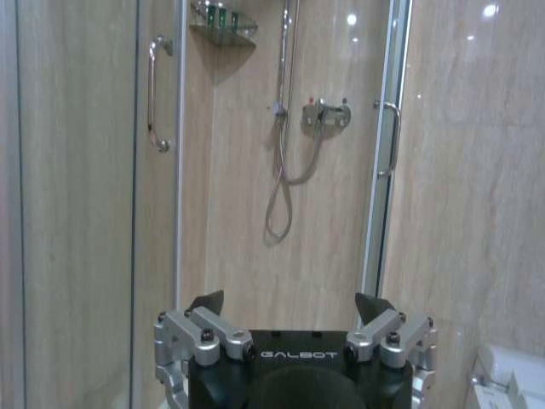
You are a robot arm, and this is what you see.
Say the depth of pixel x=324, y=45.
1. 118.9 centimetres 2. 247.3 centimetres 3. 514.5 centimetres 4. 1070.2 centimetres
1
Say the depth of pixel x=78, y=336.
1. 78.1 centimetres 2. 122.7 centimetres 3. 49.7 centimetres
1
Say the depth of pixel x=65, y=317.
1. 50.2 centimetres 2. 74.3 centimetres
2
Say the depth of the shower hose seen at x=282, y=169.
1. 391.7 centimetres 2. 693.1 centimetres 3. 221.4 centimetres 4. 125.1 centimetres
4
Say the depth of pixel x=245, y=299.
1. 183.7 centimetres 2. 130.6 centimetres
2
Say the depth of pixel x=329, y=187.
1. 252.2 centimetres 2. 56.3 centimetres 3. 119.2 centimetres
3
